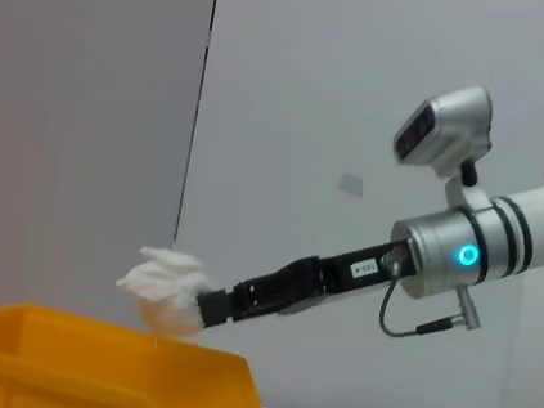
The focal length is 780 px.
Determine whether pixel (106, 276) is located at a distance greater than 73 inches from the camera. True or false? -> False
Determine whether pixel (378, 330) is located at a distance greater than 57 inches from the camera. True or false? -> False
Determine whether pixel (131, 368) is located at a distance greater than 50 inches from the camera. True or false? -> False
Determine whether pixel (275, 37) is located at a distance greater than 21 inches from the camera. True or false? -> True
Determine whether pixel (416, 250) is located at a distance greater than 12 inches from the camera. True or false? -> True
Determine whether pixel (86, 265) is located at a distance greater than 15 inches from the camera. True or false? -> True
